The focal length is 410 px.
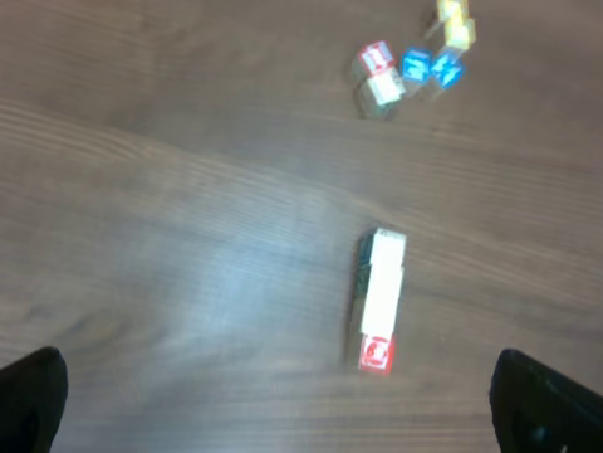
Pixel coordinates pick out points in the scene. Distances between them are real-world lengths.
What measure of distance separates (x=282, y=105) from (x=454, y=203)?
0.694ft

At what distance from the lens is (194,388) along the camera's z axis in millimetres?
332

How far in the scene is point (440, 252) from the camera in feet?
1.421

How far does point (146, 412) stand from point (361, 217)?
260 mm

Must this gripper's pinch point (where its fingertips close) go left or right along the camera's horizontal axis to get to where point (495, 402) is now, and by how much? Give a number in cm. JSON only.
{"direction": "right", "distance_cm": 5.2}

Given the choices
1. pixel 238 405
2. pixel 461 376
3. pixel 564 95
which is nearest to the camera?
pixel 238 405

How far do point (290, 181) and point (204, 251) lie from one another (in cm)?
10.7

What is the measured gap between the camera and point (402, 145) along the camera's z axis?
1.467 ft

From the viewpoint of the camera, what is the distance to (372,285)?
1.206 feet

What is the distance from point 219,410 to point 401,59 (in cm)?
41.1

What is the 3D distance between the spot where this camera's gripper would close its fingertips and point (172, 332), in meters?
0.266

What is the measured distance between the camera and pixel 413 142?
453 mm

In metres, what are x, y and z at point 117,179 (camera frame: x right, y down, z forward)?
(-0.161, -0.041, 0.346)

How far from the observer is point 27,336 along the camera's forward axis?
30.1cm

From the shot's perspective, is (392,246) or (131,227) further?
(392,246)

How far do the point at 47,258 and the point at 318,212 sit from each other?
241mm

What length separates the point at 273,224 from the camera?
38.3 cm

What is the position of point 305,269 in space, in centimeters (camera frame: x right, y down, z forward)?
(0.3, 4.0, 38.3)

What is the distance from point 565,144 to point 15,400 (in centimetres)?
60.3

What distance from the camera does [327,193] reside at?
0.407 metres

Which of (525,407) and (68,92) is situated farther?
(68,92)

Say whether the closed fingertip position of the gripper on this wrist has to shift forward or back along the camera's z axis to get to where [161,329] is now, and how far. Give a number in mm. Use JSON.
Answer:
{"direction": "forward", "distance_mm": 238}

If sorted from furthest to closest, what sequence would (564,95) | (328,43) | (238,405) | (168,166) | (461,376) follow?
(564,95), (328,43), (461,376), (168,166), (238,405)

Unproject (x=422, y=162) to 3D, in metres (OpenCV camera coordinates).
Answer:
(0.130, -0.069, 0.450)

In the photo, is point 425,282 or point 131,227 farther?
point 425,282

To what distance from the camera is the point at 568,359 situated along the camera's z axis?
1.493 feet

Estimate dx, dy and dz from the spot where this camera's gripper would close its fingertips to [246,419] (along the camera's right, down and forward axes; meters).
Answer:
(-0.039, 0.128, 0.245)
